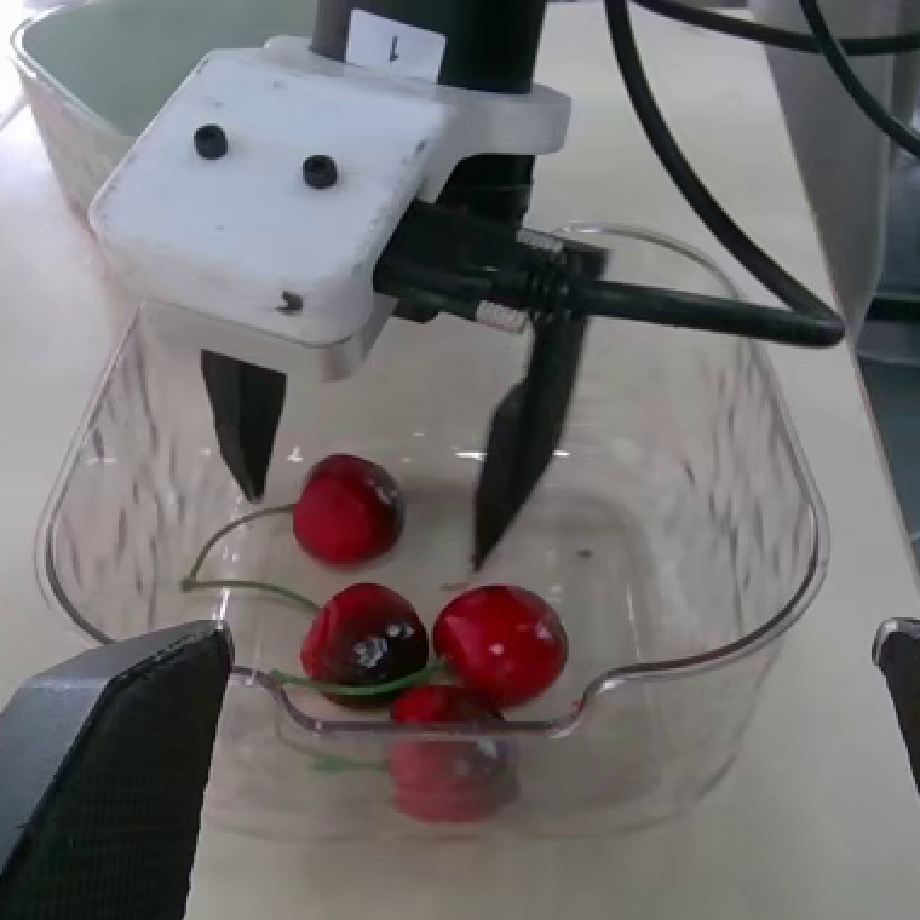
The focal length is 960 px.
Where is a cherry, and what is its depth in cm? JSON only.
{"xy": [502, 642], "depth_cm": 22.5}
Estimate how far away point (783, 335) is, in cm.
17.5
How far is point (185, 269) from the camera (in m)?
0.147
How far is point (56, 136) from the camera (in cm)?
33.9
